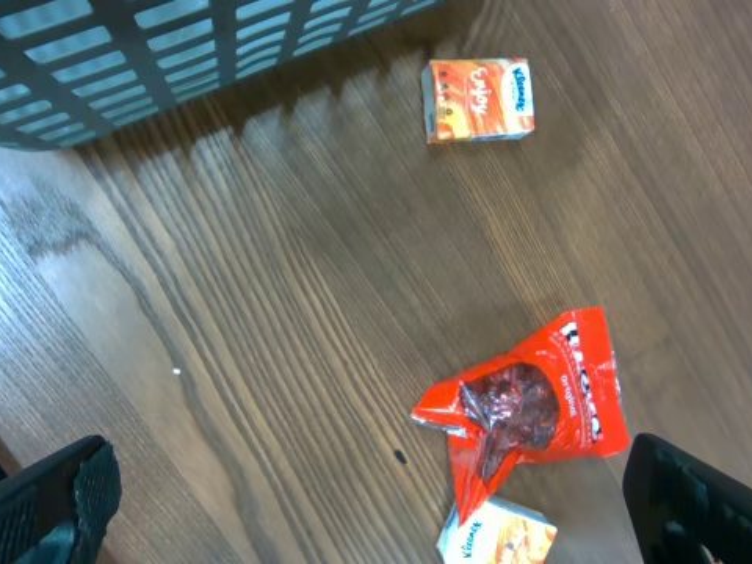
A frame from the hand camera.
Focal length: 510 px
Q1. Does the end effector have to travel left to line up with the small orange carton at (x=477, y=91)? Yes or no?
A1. no

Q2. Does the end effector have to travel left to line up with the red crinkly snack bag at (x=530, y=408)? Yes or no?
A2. no

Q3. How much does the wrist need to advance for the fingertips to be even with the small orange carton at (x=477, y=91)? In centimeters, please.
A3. approx. 29.9 centimeters

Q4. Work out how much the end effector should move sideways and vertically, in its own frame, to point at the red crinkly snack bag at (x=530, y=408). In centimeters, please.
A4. right by 10.8 centimeters and down by 15.4 centimeters

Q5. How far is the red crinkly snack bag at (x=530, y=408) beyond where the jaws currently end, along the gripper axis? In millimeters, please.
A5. approx. 200 millimeters

